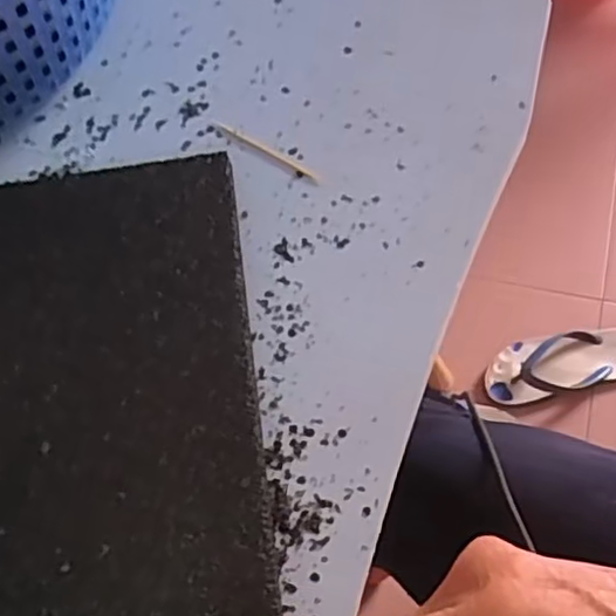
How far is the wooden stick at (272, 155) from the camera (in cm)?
33.6
